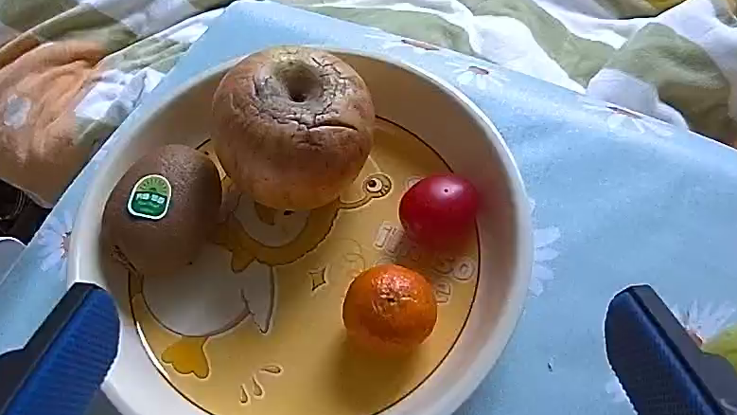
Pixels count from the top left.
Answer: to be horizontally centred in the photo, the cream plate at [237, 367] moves right.
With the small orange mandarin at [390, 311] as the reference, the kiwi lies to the left in the picture.
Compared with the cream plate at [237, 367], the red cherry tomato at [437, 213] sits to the right in the photo.
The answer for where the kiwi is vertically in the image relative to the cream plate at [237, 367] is up.
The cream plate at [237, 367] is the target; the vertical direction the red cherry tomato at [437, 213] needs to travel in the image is down.
